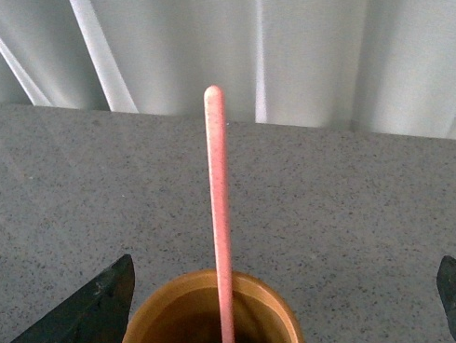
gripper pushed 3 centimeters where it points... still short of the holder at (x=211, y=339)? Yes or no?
yes

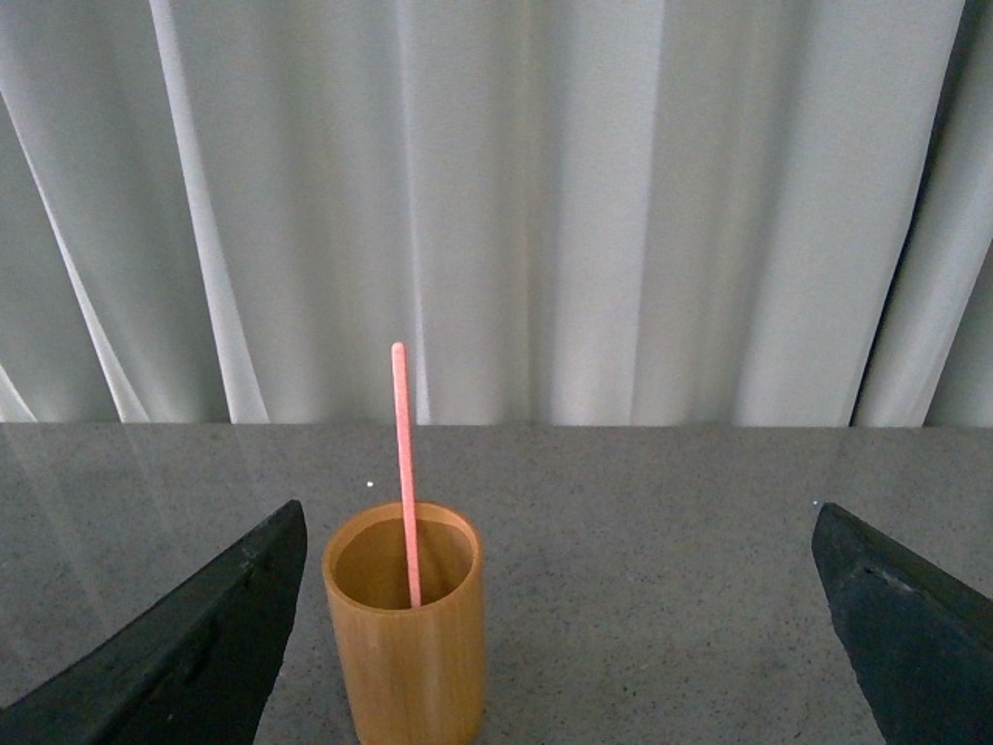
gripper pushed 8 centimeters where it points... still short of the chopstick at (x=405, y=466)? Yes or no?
yes

